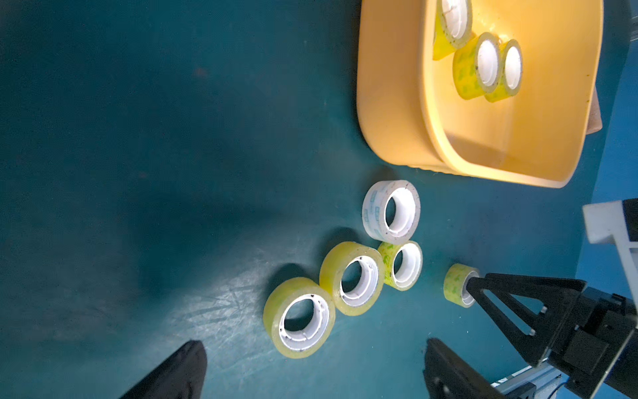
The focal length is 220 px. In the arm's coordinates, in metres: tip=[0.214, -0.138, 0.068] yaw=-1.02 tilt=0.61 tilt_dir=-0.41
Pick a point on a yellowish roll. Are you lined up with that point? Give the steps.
Yellowish roll: at (459, 273)
Spot straight below the gripper: (276, 292)
Gap right in the image ≈ 0.200 m
Gap up in the image ≈ -0.028 m (as if seen from straight overhead; perspective puts the point's pixel above the landing spot)
Image right, in the arm's axes = (cos(yaw), sin(yaw)) = (cos(-1.02), sin(-1.02)) = (0.523, -0.852)
Image up, in the arm's axes = (-sin(yaw), cos(yaw)) = (0.852, 0.523)
Move = gap right × image right + gap up × image up = 0.200 × (0.523, -0.852) + (-0.028) × (0.852, 0.523) = (0.081, -0.185) m
New position = tip + move = (0.214, -0.138) + (0.081, -0.185) = (0.295, -0.323) m
Length of the move = √(0.081² + (-0.185)²) = 0.202 m
Lined up (within 0.02 m)? 0.202 ≥ 0.02, so no
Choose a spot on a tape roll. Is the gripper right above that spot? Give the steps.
Tape roll: at (297, 344)
Spot straight below the gripper: (276, 292)
Gap right in the image ≈ 0.011 m
Gap up in the image ≈ -0.033 m
Image right, in the arm's axes = (cos(yaw), sin(yaw)) = (cos(-1.02), sin(-1.02)) = (0.523, -0.852)
Image up, in the arm's axes = (-sin(yaw), cos(yaw)) = (0.852, 0.523)
Move = gap right × image right + gap up × image up = 0.011 × (0.523, -0.852) + (-0.033) × (0.852, 0.523) = (-0.022, -0.027) m
New position = tip + move = (0.214, -0.138) + (-0.022, -0.027) = (0.192, -0.165) m
Length of the move = √((-0.022)² + (-0.027)²) = 0.035 m
Lined up (within 0.02 m)? 0.035 ≥ 0.02, so no
